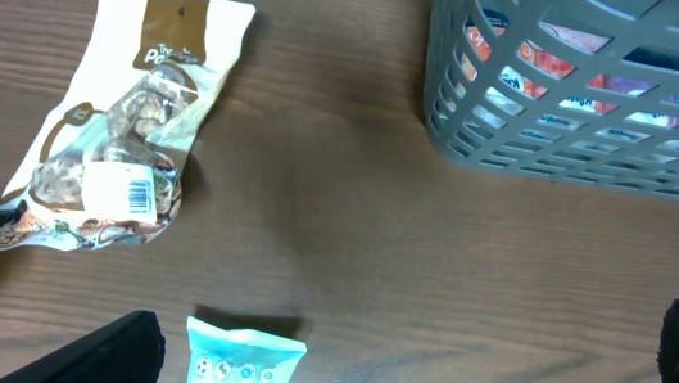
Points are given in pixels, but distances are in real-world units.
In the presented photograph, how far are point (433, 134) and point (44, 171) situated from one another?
0.290m

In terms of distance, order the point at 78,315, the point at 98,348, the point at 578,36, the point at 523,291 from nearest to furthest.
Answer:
the point at 98,348, the point at 578,36, the point at 78,315, the point at 523,291

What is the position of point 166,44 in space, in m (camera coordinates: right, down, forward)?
(-0.144, -0.122, 0.352)

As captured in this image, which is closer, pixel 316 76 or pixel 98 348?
pixel 98 348

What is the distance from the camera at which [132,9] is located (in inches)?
14.04

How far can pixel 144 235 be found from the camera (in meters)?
0.280

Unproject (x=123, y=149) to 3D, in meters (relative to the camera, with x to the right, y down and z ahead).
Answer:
(-0.147, -0.029, 0.291)

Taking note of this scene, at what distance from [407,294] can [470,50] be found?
192 millimetres

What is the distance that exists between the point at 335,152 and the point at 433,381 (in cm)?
19.4

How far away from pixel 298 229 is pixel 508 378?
7.85 inches

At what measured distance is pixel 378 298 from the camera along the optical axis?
323 millimetres

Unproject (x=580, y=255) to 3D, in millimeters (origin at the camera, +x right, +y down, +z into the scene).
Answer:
(205, 54, 343)

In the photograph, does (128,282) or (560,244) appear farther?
(560,244)

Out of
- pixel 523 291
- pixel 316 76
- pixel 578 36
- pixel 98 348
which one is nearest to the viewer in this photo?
pixel 98 348

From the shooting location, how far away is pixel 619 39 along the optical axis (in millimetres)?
140

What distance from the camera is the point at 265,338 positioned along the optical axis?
0.942 ft

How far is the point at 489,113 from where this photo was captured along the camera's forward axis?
9.68 inches

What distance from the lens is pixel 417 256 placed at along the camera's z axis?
33.3cm

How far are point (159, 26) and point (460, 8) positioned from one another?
0.257 metres

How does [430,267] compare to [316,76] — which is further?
[316,76]

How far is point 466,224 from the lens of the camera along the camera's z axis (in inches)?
13.50

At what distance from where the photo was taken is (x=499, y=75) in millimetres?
196

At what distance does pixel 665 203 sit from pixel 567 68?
27.4 centimetres
